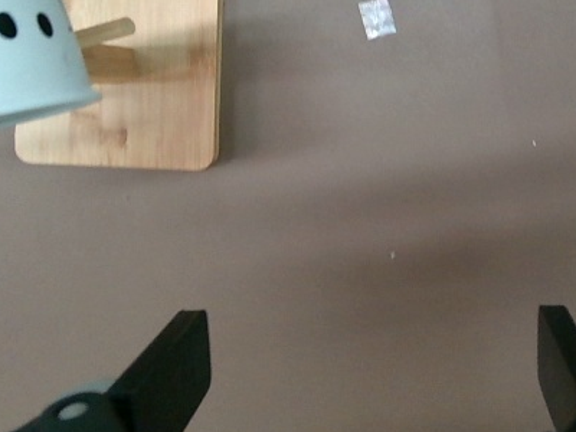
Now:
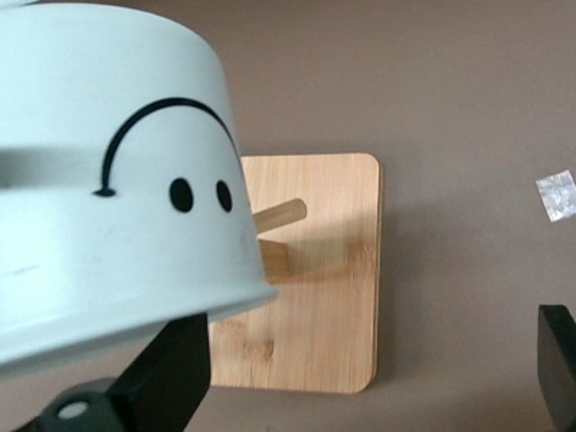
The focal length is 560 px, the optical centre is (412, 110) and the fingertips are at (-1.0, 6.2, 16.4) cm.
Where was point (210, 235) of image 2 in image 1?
[35, 55]
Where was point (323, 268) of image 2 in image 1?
[168, 70]
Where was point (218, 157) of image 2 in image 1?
out of view
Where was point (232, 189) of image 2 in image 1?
[52, 19]
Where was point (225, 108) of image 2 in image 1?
out of view
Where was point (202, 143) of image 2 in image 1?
out of view
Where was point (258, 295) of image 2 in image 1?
[85, 98]
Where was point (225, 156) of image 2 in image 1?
out of view
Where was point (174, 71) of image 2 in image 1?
out of view
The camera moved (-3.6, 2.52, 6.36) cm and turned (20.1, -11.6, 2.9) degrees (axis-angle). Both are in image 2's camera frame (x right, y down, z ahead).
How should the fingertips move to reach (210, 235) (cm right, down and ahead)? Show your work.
In image 1: (35, 55)
Lens distortion: small, but the parallax is too slight for a reliable depth
Depth ≈ 14.2 cm
Right of the camera = (x - centre x) * depth / focal length = (210 - 412) * 14.2 / 560 = -5.1 cm
Down from the camera = (y - centre y) * depth / focal length = (235 - 110) * 14.2 / 560 = 3.2 cm
Offset = (right, down, depth) - fingertips = (-5.1, 3.2, 14.2) - (-1.0, 6.2, 16.4) = (-4.1, -3.0, -2.2) cm
Between the fingers? no
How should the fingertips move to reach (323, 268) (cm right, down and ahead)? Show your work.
In image 1: (168, 70)
Lens distortion: small
Corrected for the turn = (168, 70) rotated by (-20.1, 11.6, -2.9) degrees = (291, 277)
Shift in x = 291 - 323 = -32 px
Pixels from centre = 291 - 412 = -121 px
Depth = (focal length * move right - pixels from centre * move ahead) / shift = (560 * (-3.6) - (-121) * 6.36) / (-32) = (-2016 - (-769.56)) / (-32) = -1246.44 / (-32) = 39.0 cm
Right of the camera = (x - centre x) * depth / focal length = (323 - 412) * 39.0 / 560 = -6.2 cm
Down from the camera = (y - centre y) * depth / focal length = (268 - 110) * 39.0 / 560 = 11.0 cm
Offset = (right, down, depth) - fingertips = (-6.2, 11.0, 39.0) - (-1.0, 6.2, 16.4) = (-5.2, 4.8, 22.6) cm
Between the fingers? no
